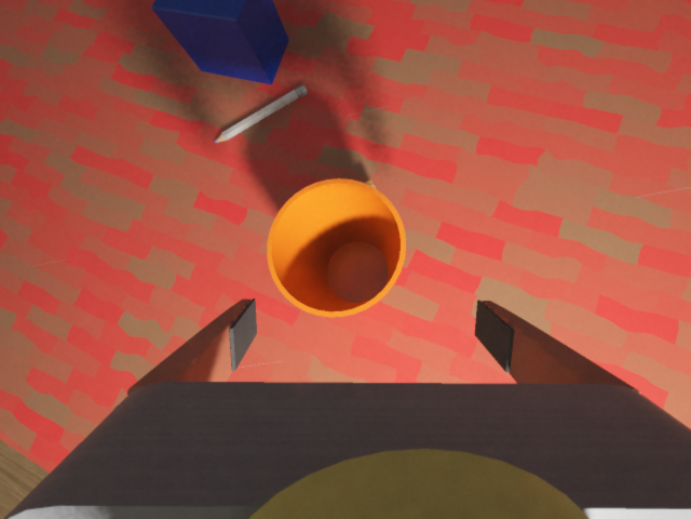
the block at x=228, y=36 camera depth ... 302 mm
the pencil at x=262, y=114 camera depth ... 341 mm
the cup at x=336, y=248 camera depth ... 304 mm
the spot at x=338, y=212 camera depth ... 252 mm
